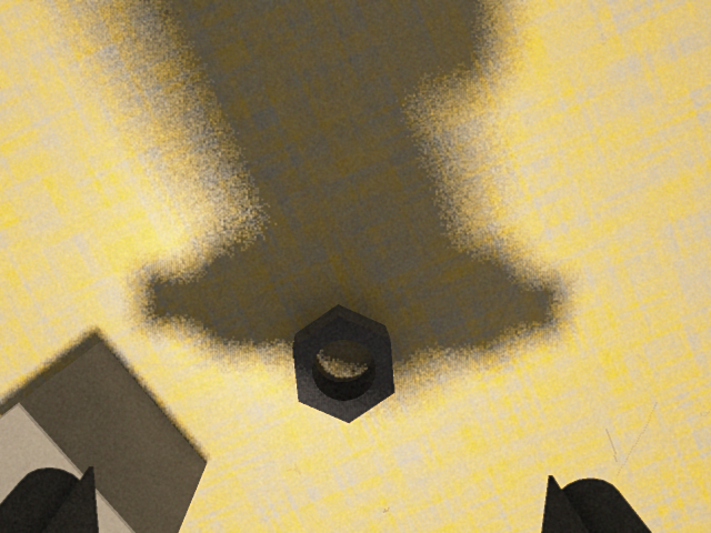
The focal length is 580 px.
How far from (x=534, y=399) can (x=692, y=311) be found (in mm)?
63

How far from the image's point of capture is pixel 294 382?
8.18 inches

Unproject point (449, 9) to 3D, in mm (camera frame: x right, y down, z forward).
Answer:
(30, -83, 190)

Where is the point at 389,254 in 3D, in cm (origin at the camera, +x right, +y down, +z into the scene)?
(1.2, -0.4, 20.2)

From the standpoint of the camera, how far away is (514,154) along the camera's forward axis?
0.651ft

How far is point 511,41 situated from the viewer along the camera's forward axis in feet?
0.631

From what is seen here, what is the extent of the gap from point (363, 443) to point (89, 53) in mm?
164

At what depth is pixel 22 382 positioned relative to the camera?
203mm

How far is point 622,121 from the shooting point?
19.8cm

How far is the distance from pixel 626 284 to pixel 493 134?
0.071 meters

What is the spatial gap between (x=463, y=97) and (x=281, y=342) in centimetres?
10.5

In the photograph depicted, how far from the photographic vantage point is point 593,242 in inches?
8.06

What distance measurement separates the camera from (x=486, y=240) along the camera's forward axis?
0.203 m

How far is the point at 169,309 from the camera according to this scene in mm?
201
